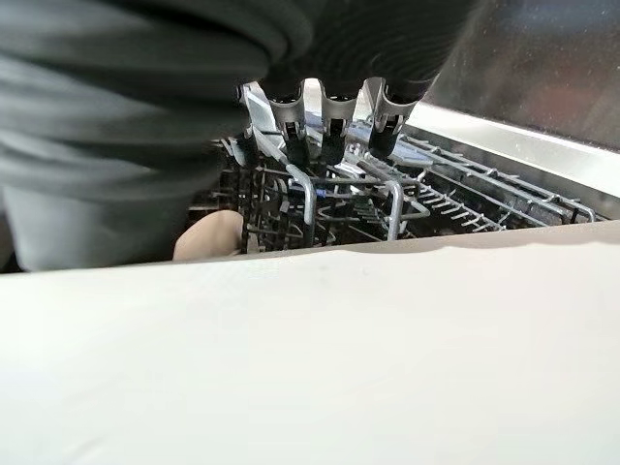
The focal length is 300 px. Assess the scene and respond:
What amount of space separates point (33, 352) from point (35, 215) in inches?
1.27

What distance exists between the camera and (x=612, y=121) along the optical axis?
0.249m

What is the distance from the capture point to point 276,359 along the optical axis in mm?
66

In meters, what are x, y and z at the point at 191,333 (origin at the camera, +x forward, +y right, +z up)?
(0.071, -0.024, -0.020)

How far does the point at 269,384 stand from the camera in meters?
0.063

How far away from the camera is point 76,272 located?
0.085 meters

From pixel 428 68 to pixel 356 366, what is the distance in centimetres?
7.4

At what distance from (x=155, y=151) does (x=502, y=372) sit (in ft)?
0.278

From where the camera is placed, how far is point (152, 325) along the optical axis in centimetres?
7.3

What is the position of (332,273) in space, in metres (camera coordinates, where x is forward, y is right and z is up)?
(0.082, 0.010, -0.007)

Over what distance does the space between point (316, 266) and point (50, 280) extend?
0.072 m

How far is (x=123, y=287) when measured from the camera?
0.081 metres

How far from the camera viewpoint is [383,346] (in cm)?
6.8

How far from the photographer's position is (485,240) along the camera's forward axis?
0.089 meters

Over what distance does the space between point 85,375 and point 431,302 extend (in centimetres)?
8.0

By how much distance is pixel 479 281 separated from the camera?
80 millimetres

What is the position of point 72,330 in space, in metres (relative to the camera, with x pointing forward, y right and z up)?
(0.072, -0.053, -0.020)

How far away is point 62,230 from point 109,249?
1.2 cm
